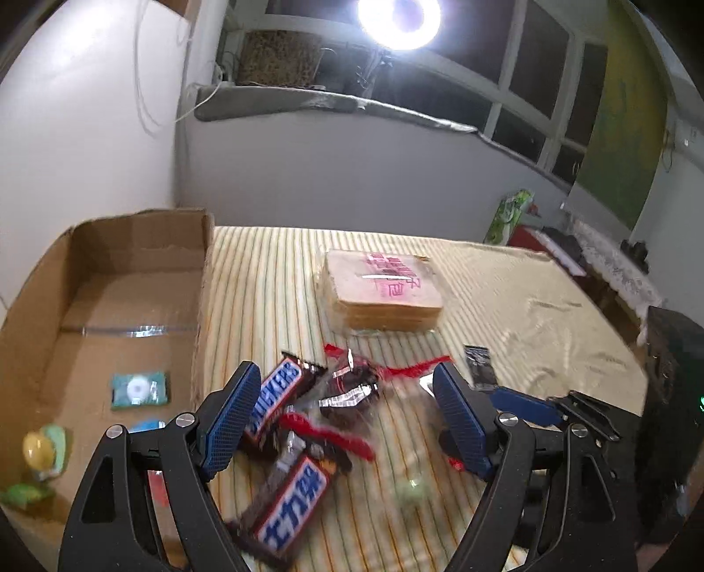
**Estimate the distance that separates the teal packet @ (139, 390) and the open cardboard box @ (132, 273). Use centimetres. Answer in a sentence.**
They're about 13.3 cm apart.

**Taking 3 cm as the threshold, is the spot at pixel (229, 430) beyond it from the camera?**
Yes.

**Tell me how far into the scene the open cardboard box @ (132, 273) sits, measured from the camera. Use centimetres. Answer in a sentence.**
The camera is 20.3 cm from the open cardboard box @ (132, 273).

**camera to the teal packet @ (139, 390) longer than camera to the spot at pixel (165, 263)?**
No.

**How far does the spot at pixel (159, 276) lie from the point of view of this shot in centimetres? Tell me briefly.**
Maybe 21.1 cm.

